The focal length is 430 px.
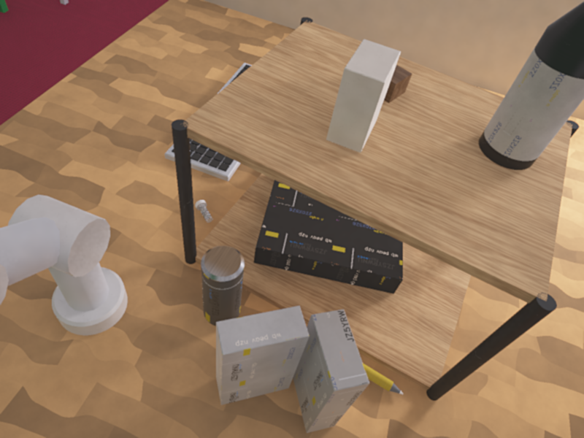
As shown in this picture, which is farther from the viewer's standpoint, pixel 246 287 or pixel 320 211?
pixel 320 211

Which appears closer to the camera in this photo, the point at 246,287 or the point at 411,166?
the point at 411,166

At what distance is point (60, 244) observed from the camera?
1.465ft

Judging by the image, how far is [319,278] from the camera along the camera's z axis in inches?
26.68

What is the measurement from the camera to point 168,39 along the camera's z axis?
42.06 inches

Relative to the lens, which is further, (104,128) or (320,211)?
(104,128)

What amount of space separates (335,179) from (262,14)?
90.8 centimetres

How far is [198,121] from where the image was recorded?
48.4 centimetres

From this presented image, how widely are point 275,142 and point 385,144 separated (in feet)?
0.422

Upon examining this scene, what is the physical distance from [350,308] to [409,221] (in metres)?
0.258

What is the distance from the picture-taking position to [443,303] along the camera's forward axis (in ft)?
2.231

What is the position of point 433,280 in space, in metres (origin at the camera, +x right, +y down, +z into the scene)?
(0.230, 0.100, 0.704)

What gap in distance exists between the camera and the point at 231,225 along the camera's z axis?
2.362ft

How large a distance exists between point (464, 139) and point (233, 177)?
424 mm

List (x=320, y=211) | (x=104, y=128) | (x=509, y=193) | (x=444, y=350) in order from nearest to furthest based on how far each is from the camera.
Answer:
(x=509, y=193)
(x=444, y=350)
(x=320, y=211)
(x=104, y=128)

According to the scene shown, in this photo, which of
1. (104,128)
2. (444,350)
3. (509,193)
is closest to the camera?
(509,193)

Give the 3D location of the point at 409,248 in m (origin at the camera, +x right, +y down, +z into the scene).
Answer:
(0.200, 0.051, 0.740)

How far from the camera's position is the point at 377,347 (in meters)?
0.618

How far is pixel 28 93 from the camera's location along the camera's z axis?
7.021ft

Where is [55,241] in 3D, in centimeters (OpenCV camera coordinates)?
(-24.1, 2.3, 44.2)

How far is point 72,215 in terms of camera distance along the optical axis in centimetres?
46.4

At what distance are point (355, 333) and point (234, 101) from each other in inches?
14.30

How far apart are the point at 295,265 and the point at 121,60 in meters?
0.669
